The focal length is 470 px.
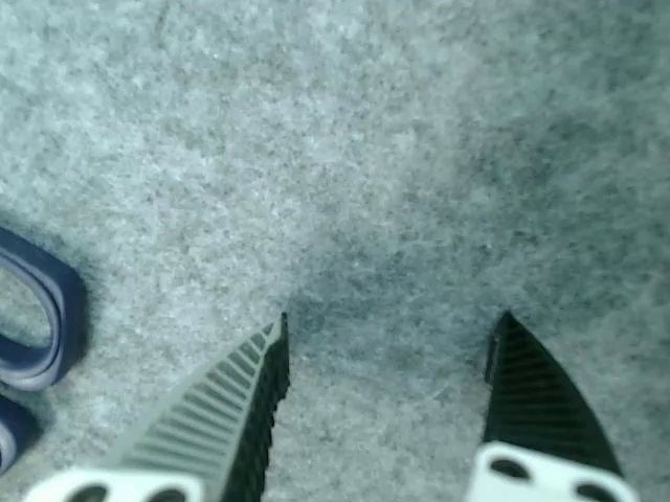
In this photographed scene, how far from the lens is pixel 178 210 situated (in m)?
0.14

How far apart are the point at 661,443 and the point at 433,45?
142mm

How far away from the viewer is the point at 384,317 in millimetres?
144

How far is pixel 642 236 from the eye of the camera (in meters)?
0.13

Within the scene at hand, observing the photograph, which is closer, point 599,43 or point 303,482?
point 599,43

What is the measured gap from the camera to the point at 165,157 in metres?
0.13

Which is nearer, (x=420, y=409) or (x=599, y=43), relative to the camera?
(x=599, y=43)

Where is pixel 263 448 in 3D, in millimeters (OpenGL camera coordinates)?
(-14, -42, -101)

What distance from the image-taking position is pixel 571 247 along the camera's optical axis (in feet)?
0.44

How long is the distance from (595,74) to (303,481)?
0.15m

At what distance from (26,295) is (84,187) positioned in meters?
0.04

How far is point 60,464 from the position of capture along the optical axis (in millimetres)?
170

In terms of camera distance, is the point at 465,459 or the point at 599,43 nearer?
the point at 599,43

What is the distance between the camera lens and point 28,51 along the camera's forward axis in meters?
0.12

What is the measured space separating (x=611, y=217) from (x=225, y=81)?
0.11 meters

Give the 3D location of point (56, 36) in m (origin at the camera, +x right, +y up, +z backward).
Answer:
(-0.072, 0.056, -0.124)

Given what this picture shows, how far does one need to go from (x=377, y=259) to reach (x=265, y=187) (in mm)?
38

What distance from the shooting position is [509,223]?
0.435ft

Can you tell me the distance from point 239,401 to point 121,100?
0.09 metres

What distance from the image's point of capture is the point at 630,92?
12.1 cm

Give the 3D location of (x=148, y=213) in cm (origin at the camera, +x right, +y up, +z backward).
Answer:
(-5.3, 1.0, -13.8)
